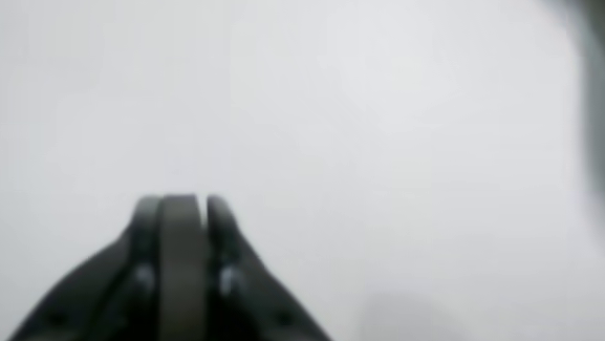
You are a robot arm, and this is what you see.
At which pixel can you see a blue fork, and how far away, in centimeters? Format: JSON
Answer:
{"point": null, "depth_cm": null}
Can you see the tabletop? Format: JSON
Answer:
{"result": true}
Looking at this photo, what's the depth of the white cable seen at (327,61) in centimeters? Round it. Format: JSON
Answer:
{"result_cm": null}
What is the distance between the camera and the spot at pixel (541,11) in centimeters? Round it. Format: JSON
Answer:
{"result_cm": 25}
